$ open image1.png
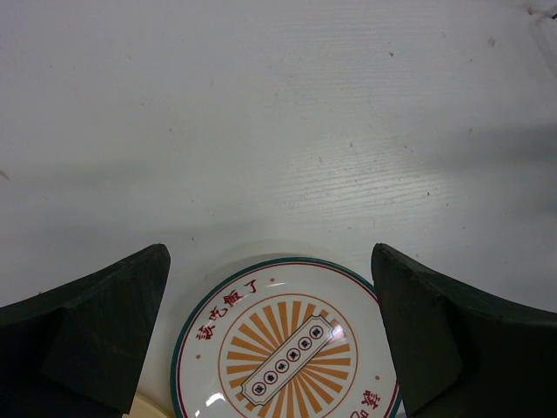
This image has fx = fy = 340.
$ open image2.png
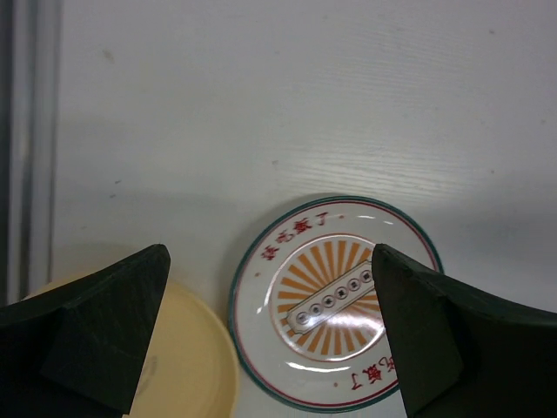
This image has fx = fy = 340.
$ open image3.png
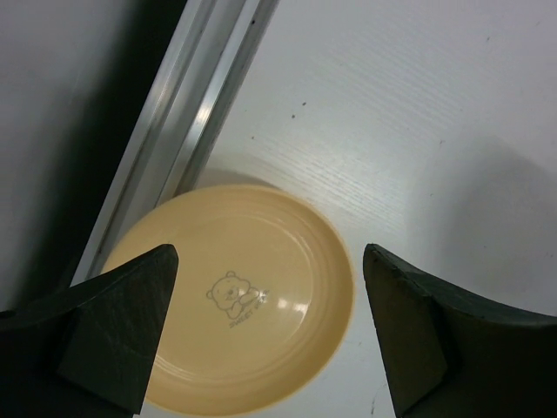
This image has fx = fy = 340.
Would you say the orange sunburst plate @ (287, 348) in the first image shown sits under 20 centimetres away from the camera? No.
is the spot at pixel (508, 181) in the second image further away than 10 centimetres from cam Yes.
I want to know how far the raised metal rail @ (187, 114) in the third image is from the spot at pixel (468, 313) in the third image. Between the raised metal rail @ (187, 114) in the third image and the spot at pixel (468, 313) in the third image, the distance is 22.9 centimetres.
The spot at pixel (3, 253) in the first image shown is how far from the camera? From the lens, the spot at pixel (3, 253) in the first image shown is about 26.8 centimetres away.
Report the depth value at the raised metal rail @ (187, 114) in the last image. The raised metal rail @ (187, 114) in the last image lies at roughly 25.0 centimetres from the camera.
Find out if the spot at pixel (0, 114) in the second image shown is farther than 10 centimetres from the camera Yes.
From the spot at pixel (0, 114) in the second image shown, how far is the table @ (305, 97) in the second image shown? As the crow flies, the spot at pixel (0, 114) in the second image shown to the table @ (305, 97) in the second image shown is 24.3 centimetres.
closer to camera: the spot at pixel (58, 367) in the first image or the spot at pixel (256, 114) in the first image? Measured from the camera, the closer of the spot at pixel (58, 367) in the first image and the spot at pixel (256, 114) in the first image is the spot at pixel (58, 367) in the first image.
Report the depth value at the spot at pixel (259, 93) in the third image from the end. The spot at pixel (259, 93) in the third image from the end has a depth from the camera of 28.5 centimetres.
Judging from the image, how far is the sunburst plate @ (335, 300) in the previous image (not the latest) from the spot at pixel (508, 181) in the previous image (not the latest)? The Euclidean distance from the sunburst plate @ (335, 300) in the previous image (not the latest) to the spot at pixel (508, 181) in the previous image (not the latest) measures 20.5 centimetres.
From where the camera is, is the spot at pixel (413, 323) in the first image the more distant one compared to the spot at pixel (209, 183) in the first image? No.
